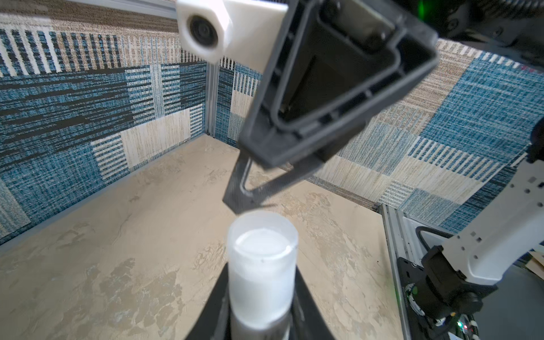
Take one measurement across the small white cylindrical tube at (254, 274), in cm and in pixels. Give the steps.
Actual span ≈ 2.4 cm
Edge pixels: (227, 274), (295, 274)
Span in pixels = 295 − 227 = 68 px
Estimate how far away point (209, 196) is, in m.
0.530
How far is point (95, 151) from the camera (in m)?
0.457
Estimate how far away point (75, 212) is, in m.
0.410
